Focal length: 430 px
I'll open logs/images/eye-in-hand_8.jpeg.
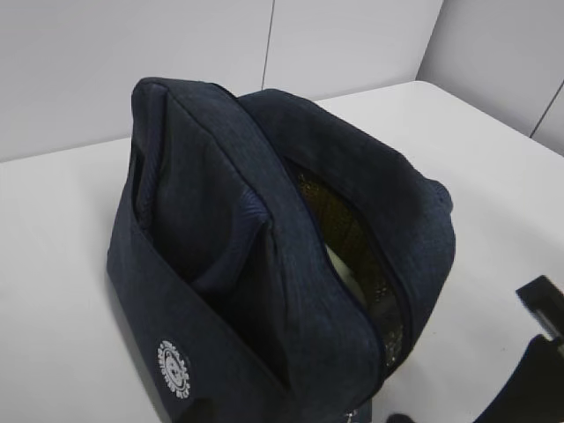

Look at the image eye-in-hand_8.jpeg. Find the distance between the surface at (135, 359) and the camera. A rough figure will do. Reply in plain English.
Roughly 6 inches from the viewpoint.
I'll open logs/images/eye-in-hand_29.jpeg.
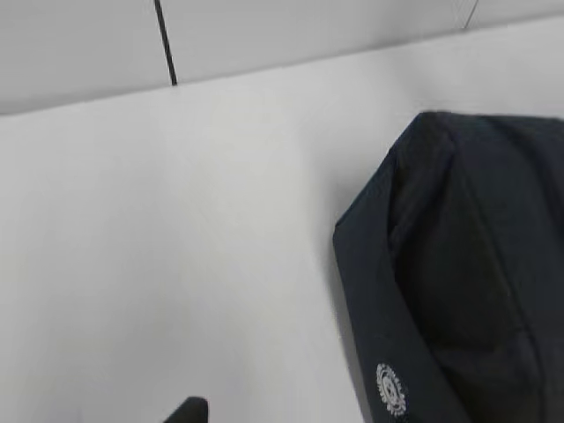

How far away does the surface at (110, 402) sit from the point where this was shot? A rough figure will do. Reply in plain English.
The surface at (110, 402) sits about 13 inches away.
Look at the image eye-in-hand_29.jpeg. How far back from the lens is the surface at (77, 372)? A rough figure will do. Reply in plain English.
Estimated at 14 inches.
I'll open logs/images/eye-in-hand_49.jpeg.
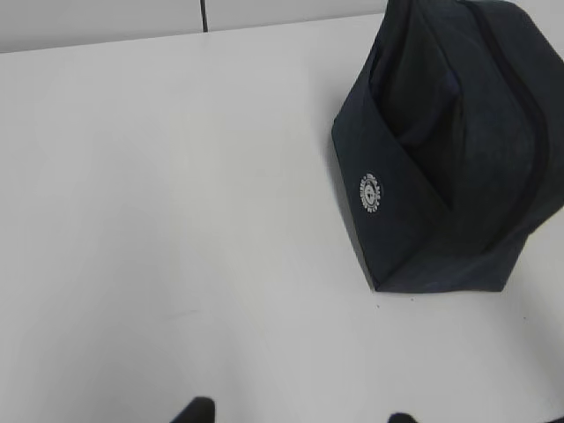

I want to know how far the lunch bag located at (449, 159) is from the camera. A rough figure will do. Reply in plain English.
I'd say 10 inches.
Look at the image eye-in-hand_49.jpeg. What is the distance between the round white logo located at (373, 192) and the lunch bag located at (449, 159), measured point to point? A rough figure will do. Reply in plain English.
My estimate is 4 inches.
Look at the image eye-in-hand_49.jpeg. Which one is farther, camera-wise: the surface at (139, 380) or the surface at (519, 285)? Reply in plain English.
the surface at (519, 285)
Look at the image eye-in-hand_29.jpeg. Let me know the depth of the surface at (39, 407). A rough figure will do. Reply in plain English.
That's 13 inches.
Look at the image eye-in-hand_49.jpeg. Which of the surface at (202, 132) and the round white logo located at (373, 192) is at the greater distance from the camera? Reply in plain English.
The surface at (202, 132), by depth.
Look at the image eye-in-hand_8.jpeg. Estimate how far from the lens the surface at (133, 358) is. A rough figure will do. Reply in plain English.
Estimated at 6 inches.
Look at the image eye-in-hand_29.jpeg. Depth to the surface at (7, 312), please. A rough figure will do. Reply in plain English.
The depth is 14 inches.
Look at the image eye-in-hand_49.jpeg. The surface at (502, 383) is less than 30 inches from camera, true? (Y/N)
Y
